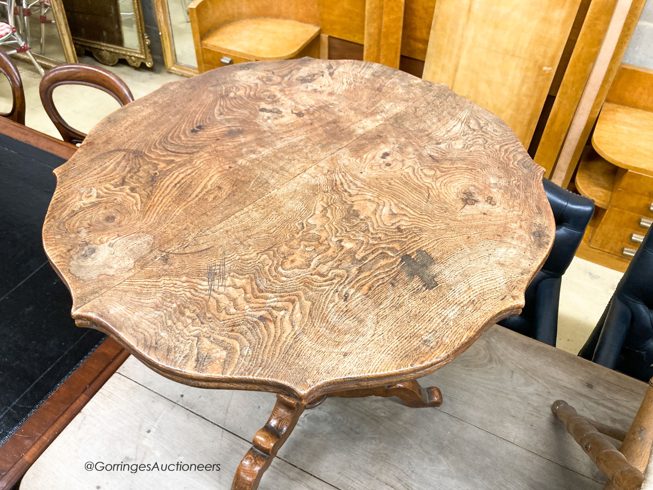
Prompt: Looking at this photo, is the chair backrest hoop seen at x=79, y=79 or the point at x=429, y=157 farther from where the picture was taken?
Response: the chair backrest hoop seen at x=79, y=79

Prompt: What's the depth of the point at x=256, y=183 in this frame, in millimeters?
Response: 2354 mm

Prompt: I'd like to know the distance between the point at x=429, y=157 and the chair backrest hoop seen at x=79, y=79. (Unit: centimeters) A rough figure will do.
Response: 165 cm

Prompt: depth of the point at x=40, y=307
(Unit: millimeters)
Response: 3039 mm

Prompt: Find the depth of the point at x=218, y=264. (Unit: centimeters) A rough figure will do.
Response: 207 cm

